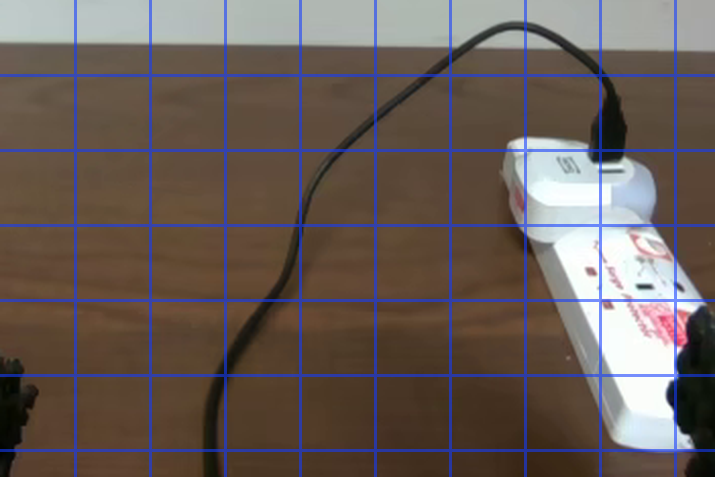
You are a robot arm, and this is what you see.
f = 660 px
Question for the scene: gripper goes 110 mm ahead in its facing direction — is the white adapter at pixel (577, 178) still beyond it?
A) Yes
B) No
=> A) Yes
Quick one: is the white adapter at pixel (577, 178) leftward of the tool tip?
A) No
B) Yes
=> A) No
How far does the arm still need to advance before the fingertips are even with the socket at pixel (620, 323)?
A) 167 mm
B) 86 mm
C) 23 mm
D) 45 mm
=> A) 167 mm
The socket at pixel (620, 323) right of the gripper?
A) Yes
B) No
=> A) Yes
